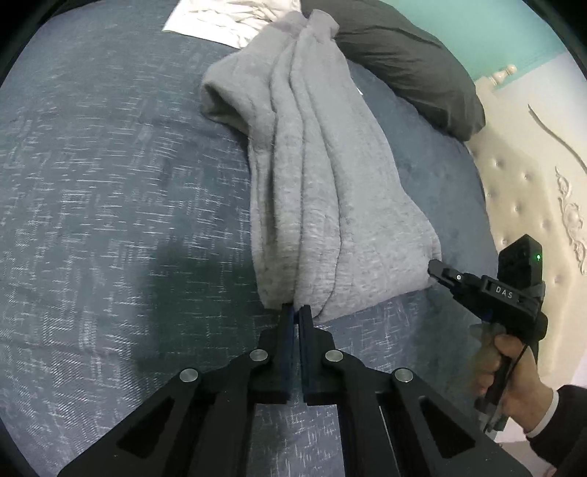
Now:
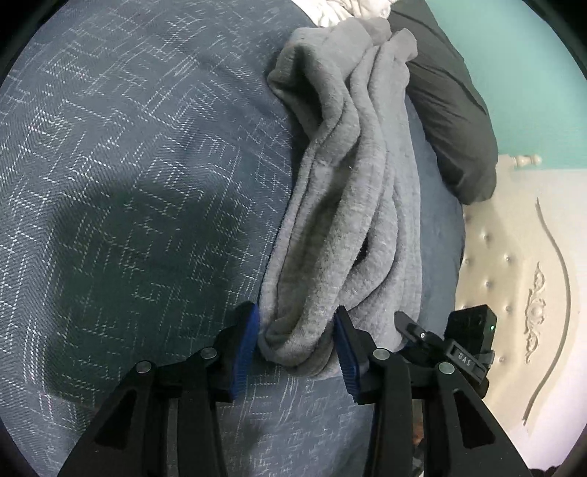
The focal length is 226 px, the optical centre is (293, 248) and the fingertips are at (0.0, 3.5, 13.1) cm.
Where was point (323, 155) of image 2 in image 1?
[257, 145]
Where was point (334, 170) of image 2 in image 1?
[270, 152]
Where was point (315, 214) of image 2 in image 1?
[269, 188]
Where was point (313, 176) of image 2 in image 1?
[258, 163]
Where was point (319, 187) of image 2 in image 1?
[263, 168]
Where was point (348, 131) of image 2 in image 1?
[264, 120]
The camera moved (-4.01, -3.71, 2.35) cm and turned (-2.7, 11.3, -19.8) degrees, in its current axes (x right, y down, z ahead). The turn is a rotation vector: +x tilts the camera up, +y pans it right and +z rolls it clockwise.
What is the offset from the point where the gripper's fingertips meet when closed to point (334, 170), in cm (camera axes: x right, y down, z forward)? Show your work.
In image 1: (270, 152)
Lens distortion: small
With the camera's turn undone = (270, 152) rotated by (2.7, -11.3, 19.8) degrees = (262, 127)
Shift in x = 262 - 334 = -72 px
Pixels from centre = 262 - 293 = -31 px
Depth = (focal length · move right - pixels from centre · move ahead) / shift = (226 · (-4.01) - (-31) · 2.35) / (-72) = (-906.26 - (-72.85)) / (-72) = -833.41 / (-72) = 11.6 cm
Right of the camera ≈ 2.2 cm
Down from the camera ≈ -4.2 cm
Offset = (right, down, depth) - fingertips = (2.2, -4.2, 11.6) - (0.0, 3.5, 13.1) = (2.2, -7.7, -1.5) cm
Between the fingers? no
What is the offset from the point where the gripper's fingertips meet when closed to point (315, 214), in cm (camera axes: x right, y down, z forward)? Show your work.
In image 1: (269, 188)
Lens distortion: small
With the camera's turn undone = (269, 188) rotated by (2.7, -11.3, 19.8) degrees = (248, 162)
Shift in x = 248 - 315 = -67 px
Pixels from centre = 248 - 293 = -45 px
Depth = (focal length · move right - pixels from centre · move ahead) / shift = (226 · (-4.01) - (-45) · 2.35) / (-67) = (-906.26 - (-105.75)) / (-67) = -800.51 / (-67) = 11.9 cm
Right of the camera = (x - centre x) · depth / focal length = (315 - 293) · 11.9 / 226 = 1.2 cm
Down from the camera = (y - centre y) · depth / focal length = (214 - 248) · 11.9 / 226 = -1.8 cm
Offset = (right, down, depth) - fingertips = (1.2, -1.8, 11.9) - (0.0, 3.5, 13.1) = (1.2, -5.3, -1.2) cm
Between the fingers? no
